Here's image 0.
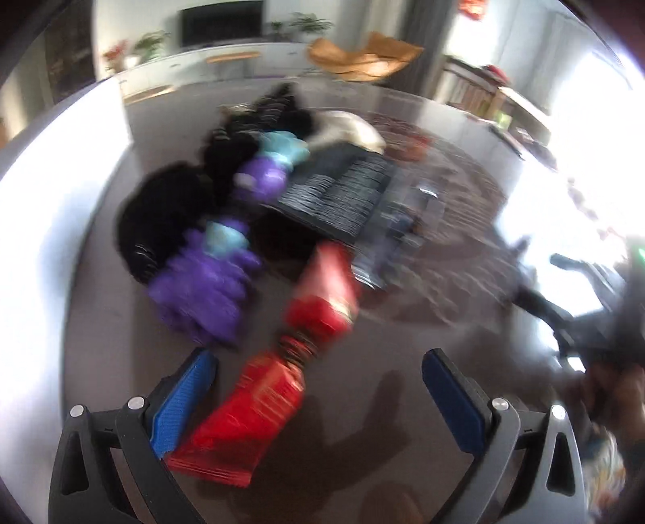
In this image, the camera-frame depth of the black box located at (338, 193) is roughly 157mm.
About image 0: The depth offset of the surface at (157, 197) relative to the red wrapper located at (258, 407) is 25mm.
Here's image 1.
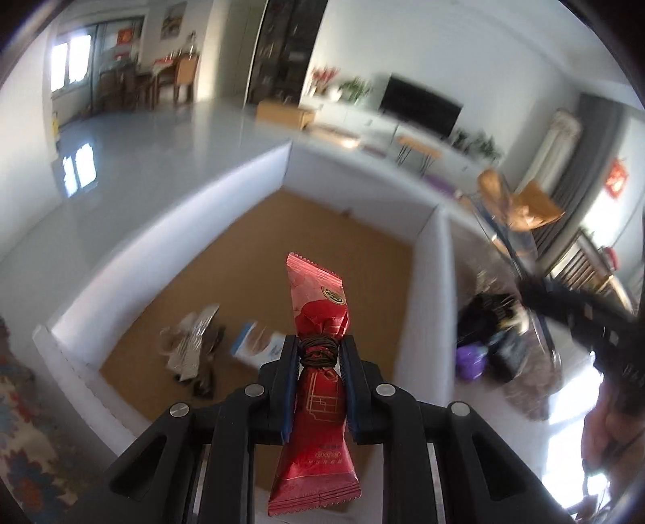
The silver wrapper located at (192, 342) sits 223mm from the camera.
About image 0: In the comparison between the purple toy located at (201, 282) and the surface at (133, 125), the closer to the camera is the purple toy located at (201, 282).
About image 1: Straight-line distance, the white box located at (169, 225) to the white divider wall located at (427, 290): 310mm.
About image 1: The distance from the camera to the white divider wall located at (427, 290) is 288mm.
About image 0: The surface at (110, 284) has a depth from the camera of 131mm.
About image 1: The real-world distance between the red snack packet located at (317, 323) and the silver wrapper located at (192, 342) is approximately 166mm.
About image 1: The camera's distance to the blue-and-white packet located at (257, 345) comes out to 242mm.
